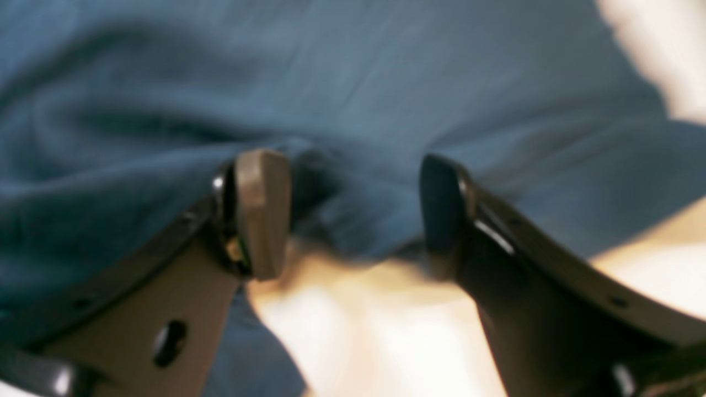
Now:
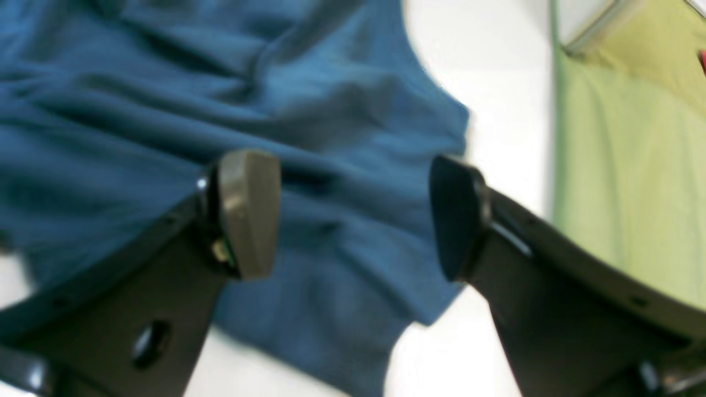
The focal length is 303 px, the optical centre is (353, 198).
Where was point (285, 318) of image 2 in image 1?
out of view
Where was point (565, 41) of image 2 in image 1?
out of view
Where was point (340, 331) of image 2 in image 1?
out of view
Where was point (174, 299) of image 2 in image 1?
on the gripper
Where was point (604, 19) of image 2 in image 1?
out of view
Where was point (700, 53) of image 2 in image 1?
out of view
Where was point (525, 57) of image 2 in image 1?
out of view
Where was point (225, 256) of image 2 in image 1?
on the gripper
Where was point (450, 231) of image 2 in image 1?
on the gripper
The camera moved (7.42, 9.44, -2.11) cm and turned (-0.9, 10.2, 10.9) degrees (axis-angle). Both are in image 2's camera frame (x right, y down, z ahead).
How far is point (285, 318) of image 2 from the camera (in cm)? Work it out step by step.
Same point in image 1: out of view, so can't triangulate
Depth ≈ 16.3 cm
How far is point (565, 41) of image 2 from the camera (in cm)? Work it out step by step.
Same point in image 1: out of view, so can't triangulate
Depth ≈ 27.2 cm
